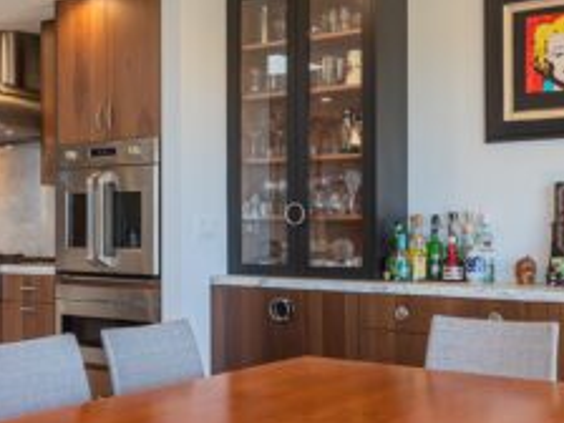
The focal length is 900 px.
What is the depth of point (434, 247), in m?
4.094
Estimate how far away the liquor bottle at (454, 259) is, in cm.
403.1
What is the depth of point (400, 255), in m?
4.082
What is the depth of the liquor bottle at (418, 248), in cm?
408.0
